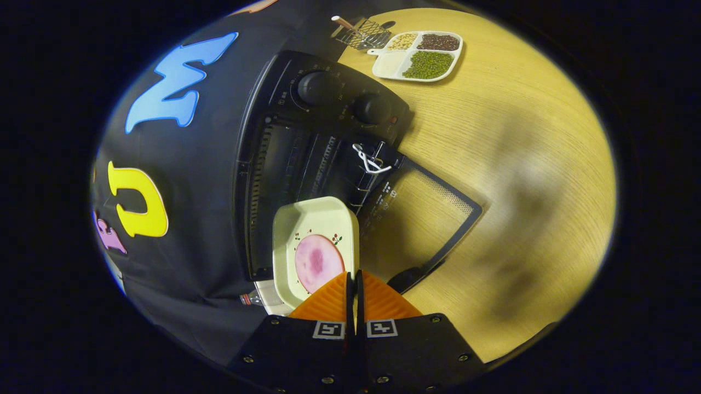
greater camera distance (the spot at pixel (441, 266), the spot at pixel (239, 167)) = spot at pixel (441, 266)
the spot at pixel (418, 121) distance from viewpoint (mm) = 195
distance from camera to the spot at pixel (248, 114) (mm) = 103
